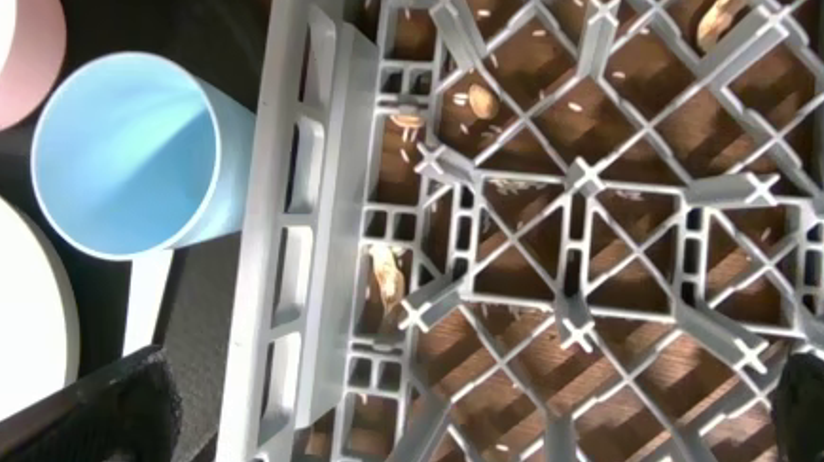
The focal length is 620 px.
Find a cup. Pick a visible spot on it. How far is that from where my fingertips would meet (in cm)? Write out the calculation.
Where the fingertips would meet: at (467, 384), depth ~ 9.5 cm
Cup: at (143, 141), depth ~ 27.4 cm
Forward = object depth - fingertip depth = 27.4 - 9.5 = 17.9 cm
Right of the fingertips ~ -14.5 cm
Down from the fingertips ~ -4.2 cm
Straight-line distance = sqrt(forward**2 + right**2 + down**2) = sqrt(17.9**2 + (-14.5)**2 + (-4.2)**2) = 23.4 cm
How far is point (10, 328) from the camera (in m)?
0.31
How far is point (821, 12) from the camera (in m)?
0.27
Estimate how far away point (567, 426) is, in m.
0.26
